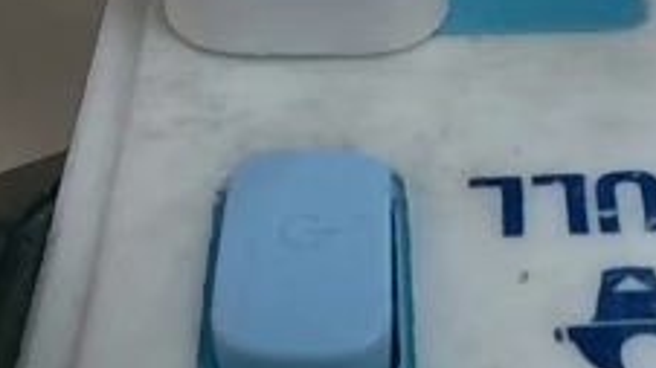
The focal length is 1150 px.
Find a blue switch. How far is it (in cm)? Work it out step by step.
Position in the image: (309, 270)
Edge pixels: (210, 279), (404, 279)
Apparent span = 404 − 210 = 194 px
Real span ≈ 1.1 cm
Depth = focal length × real span ÷ apparent span = 1150 × 1.1 ÷ 194 = 6.5 cm
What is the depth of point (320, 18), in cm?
8.3
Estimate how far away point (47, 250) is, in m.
0.073
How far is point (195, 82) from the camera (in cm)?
8.3
